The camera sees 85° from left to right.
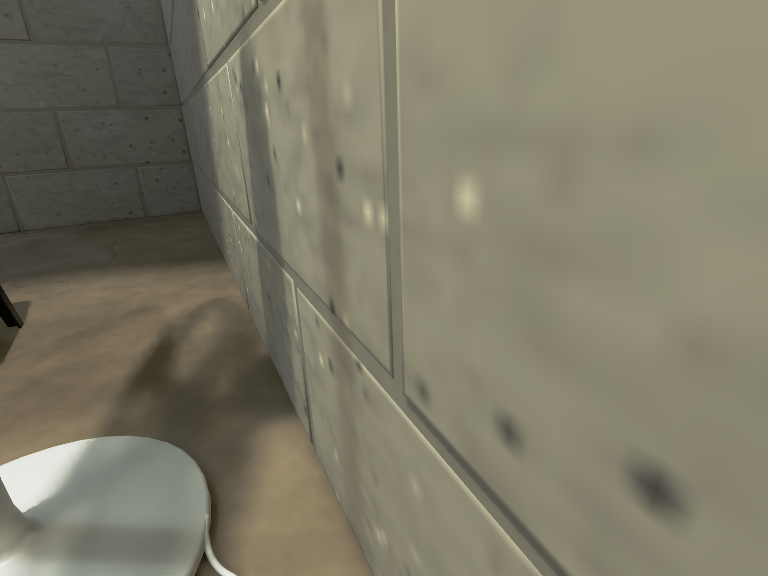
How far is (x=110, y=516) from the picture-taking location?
39.3 cm

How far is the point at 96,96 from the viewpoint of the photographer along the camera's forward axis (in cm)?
164.7

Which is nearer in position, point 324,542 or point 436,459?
point 436,459

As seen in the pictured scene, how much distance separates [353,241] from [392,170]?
0.222ft

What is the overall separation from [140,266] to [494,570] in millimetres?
1292

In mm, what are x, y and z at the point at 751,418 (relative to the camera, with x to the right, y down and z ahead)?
(67, 24, 76)

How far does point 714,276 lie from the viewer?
0.077m

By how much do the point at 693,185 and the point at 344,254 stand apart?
20.4 centimetres

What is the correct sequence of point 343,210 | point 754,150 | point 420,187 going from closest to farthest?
point 754,150, point 420,187, point 343,210

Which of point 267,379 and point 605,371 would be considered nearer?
point 605,371

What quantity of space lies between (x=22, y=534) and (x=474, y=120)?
19.13 inches

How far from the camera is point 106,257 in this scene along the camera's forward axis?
1.308 meters

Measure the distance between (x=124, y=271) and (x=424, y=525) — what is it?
1.215 metres

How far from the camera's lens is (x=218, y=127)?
2.421 feet

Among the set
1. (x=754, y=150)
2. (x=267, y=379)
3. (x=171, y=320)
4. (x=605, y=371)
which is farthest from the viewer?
(x=171, y=320)

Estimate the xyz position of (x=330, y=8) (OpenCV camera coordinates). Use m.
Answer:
(-0.027, -0.141, 0.211)

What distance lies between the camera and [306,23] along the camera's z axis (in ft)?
0.805

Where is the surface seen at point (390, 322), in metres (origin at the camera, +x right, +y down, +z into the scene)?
(0.003, 0.018, 0.220)

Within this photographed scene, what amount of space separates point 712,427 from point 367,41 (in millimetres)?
183

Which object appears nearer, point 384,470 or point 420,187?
point 420,187

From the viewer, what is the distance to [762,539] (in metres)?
0.078

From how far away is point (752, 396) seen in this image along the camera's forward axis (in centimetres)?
7.5

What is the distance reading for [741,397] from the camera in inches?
3.02
